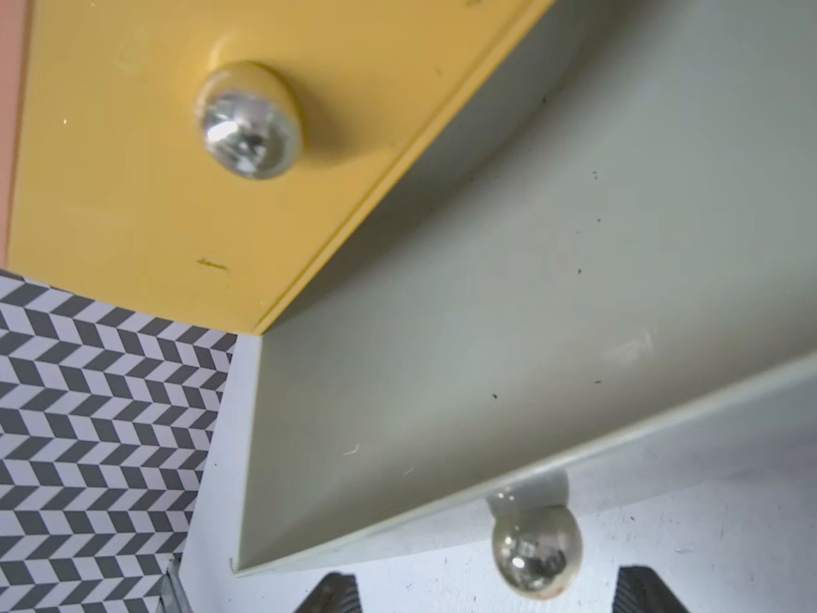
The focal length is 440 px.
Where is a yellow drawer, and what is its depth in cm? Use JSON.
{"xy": [382, 8], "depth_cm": 7.7}
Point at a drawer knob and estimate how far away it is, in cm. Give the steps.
Position in the image: (245, 108)
Opposite edges: (202, 134), (298, 108)
Apparent span = sqrt((298 - 202)^2 + (134 - 108)^2) = 99 px
True span ≈ 1.8 cm
Depth = focal length * true span / apparent span = 440 * 1.8 / 99 = 8.0 cm
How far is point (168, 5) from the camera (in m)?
0.08
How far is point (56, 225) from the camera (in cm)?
12.1
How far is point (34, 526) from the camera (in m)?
0.49
